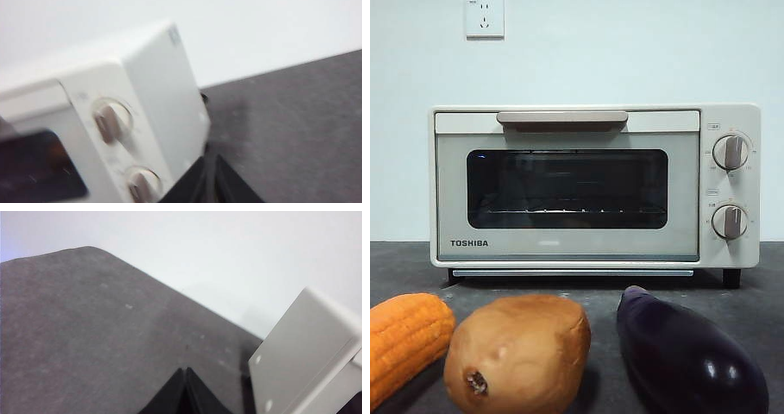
> Forward distance along the gripper's pointing direction, fingertips to the oven seen at (125, 133)?
A. 0.142 m B. 0.083 m
A
> Do you need to move left to be aligned with the oven seen at (125, 133)?
A. No B. Yes
B
